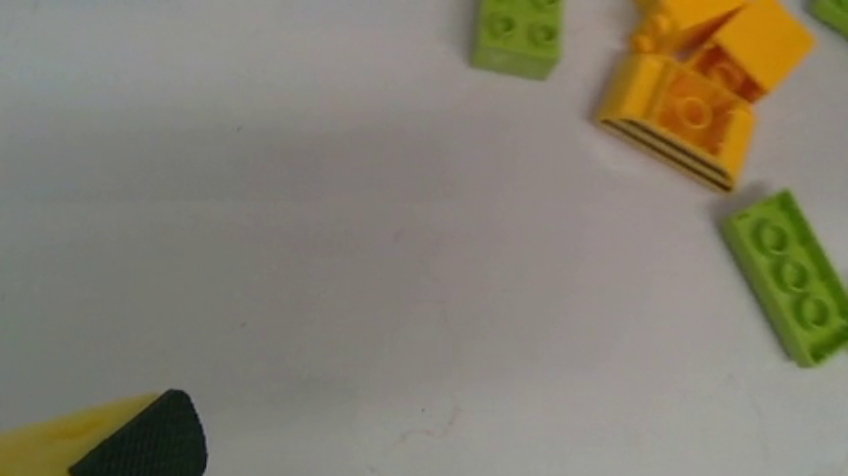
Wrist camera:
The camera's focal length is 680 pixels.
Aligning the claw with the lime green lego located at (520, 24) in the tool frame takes 0.0 in left and 0.5 in up.
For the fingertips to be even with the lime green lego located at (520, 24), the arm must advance 7.2 in.
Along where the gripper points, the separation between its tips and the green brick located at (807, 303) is 5.7 in.
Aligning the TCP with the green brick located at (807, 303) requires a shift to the right.
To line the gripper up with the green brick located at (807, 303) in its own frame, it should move 4.3 in right and 3.4 in down.
